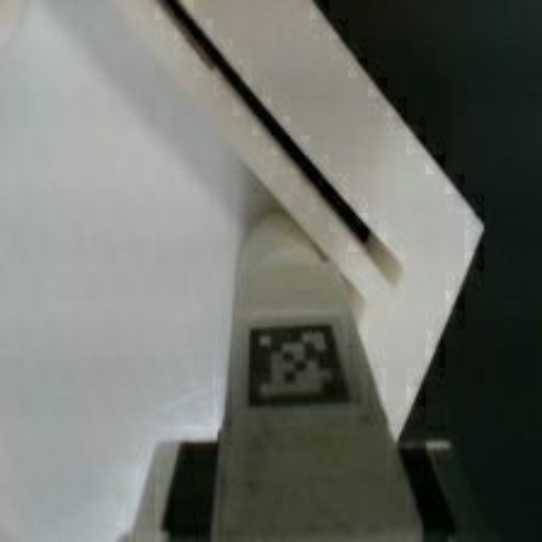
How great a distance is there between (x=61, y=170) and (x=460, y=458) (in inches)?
6.72

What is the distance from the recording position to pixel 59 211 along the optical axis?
12.9 centimetres

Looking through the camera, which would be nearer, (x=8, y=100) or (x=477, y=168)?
(x=8, y=100)

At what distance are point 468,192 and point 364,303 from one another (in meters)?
0.058

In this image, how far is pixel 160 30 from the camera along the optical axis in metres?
0.100

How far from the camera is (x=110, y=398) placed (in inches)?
5.58

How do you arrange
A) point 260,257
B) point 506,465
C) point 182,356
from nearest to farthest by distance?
1. point 260,257
2. point 182,356
3. point 506,465

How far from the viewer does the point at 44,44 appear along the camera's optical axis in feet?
0.393

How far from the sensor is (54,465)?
144 millimetres

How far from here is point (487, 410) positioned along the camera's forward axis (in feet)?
0.544

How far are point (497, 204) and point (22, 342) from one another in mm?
178

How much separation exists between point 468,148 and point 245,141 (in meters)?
0.089

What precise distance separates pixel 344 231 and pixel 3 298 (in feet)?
0.382

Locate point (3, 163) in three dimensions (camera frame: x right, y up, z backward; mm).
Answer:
(-88, 19, -125)

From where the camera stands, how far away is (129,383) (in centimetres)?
14.2

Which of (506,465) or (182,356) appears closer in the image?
(182,356)

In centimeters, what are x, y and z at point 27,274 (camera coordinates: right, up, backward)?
(-8.5, -0.2, -13.1)

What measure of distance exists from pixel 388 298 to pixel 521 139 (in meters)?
0.072

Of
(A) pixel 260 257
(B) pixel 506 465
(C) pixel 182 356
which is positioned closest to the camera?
(A) pixel 260 257

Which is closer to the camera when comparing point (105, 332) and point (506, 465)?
point (105, 332)

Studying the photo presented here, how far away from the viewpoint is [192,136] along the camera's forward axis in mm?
130

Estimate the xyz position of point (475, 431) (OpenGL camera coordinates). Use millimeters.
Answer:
(87, -40, -167)

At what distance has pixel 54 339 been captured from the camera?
5.36 inches
